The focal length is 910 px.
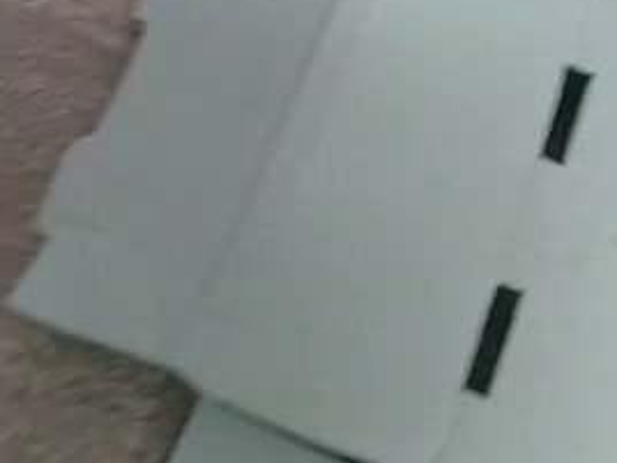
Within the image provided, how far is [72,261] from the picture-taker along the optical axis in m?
0.164

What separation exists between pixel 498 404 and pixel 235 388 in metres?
0.045

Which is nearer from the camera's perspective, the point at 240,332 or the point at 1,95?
the point at 240,332

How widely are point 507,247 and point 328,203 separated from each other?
33mm

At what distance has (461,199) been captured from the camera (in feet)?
0.516

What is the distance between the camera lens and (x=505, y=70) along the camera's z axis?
16.5 cm

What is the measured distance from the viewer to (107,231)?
166 millimetres

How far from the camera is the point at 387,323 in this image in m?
0.149

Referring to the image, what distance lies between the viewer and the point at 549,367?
15.6 centimetres

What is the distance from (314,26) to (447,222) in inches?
1.66

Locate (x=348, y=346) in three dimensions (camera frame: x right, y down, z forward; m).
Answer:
(0.007, 0.019, 0.147)

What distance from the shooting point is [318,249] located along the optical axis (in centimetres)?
15.0

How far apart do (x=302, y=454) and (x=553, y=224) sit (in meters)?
0.061

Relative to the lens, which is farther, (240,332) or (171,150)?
(171,150)

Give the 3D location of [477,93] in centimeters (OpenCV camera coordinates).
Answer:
(3.0, -2.5, 16.2)

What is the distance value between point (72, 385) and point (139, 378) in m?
0.012

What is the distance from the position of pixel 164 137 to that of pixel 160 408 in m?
0.050

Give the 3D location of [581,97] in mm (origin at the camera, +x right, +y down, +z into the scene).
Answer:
(51, -25, 168)

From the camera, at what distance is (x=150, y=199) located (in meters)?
0.165

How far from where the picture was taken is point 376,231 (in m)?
0.152
